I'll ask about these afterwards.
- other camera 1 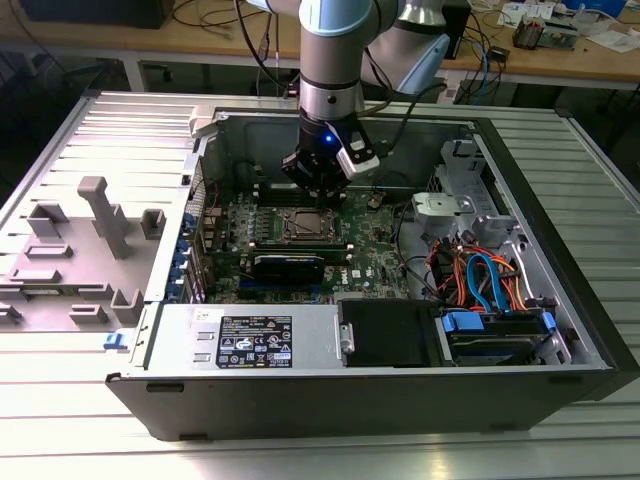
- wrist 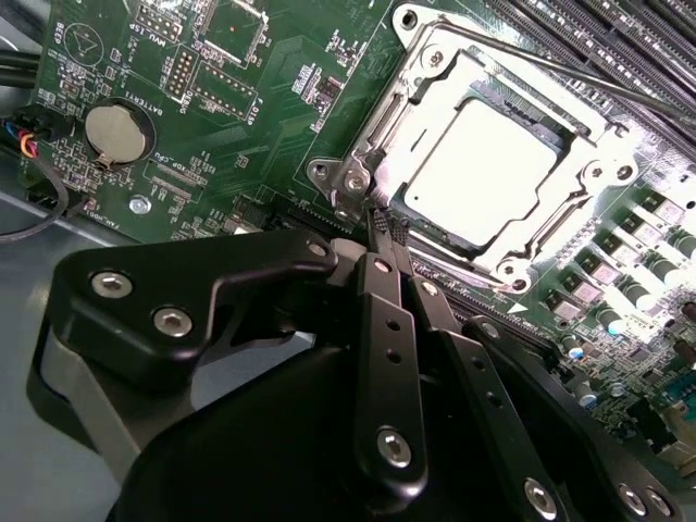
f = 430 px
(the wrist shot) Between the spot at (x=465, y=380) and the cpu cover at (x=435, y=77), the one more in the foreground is the spot at (x=465, y=380).
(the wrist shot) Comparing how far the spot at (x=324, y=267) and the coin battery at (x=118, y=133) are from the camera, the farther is the coin battery at (x=118, y=133).
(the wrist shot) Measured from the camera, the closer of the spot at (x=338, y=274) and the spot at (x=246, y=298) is the spot at (x=246, y=298).
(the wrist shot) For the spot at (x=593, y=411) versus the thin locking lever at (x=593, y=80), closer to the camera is the thin locking lever at (x=593, y=80).
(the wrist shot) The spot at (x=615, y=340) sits 19 cm from the camera.
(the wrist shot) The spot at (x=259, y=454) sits 6 cm from the camera.
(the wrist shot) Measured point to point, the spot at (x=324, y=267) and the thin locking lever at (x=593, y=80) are 11 cm apart.
